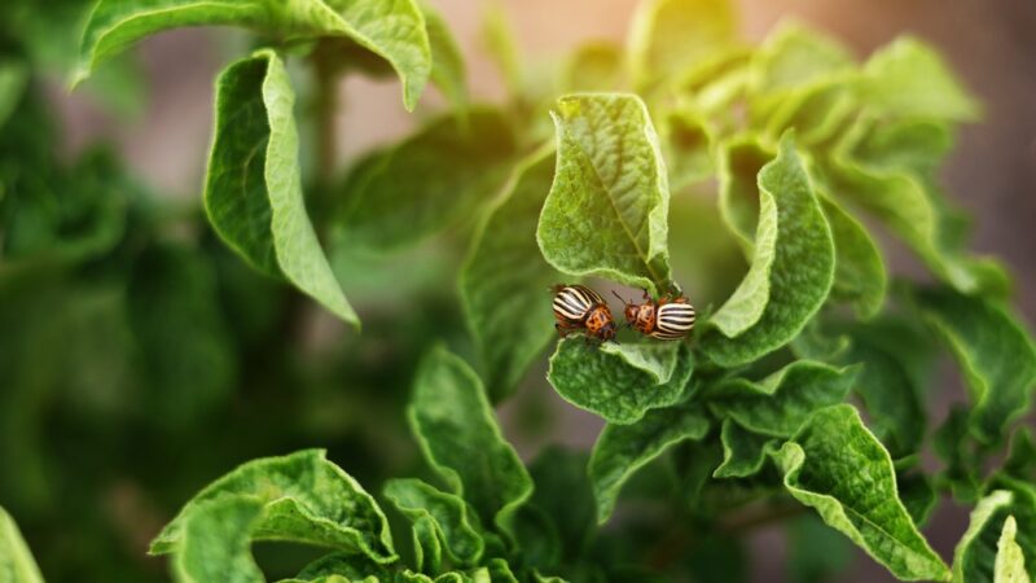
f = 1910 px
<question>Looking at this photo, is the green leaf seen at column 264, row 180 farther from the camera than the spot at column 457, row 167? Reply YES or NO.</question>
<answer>NO</answer>
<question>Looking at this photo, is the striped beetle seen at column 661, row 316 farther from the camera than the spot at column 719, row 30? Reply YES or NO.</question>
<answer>NO</answer>
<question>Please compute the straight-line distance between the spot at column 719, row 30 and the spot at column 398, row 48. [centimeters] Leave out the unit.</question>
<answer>9.5</answer>
